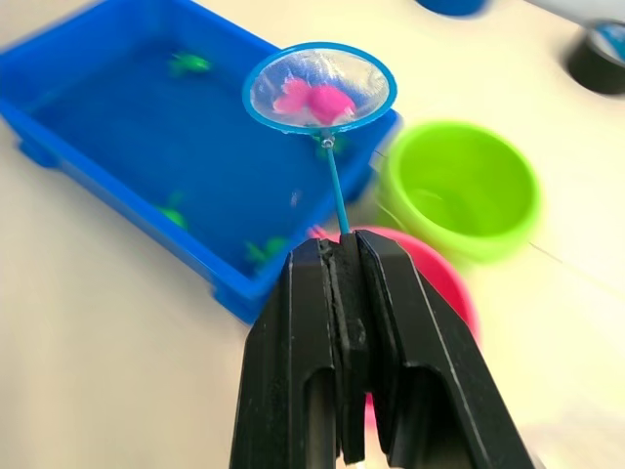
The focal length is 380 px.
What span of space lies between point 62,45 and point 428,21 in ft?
1.445

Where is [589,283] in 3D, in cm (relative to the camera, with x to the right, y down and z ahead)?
(25.4, 4.8, 34.7)

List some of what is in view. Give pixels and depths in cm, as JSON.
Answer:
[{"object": "pink fish", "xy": [314, 101], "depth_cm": 19.6}]

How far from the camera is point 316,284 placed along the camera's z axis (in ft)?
0.220

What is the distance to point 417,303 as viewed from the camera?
6.4 centimetres

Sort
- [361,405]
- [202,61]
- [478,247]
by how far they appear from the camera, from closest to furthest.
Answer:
[361,405]
[478,247]
[202,61]

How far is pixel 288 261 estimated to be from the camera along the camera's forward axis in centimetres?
7.4

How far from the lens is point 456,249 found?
26.7 cm

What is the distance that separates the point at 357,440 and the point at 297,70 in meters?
0.190

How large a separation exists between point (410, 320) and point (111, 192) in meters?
0.282

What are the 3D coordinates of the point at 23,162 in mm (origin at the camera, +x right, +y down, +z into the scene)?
(-257, -61, 335)

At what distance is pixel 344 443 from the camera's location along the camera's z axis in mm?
66

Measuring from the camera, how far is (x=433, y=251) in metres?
0.262

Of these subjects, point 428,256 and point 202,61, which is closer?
point 428,256

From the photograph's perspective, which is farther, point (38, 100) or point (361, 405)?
point (38, 100)

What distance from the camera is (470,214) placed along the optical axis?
341 millimetres

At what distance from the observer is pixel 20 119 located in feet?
0.991

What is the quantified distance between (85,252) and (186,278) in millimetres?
85
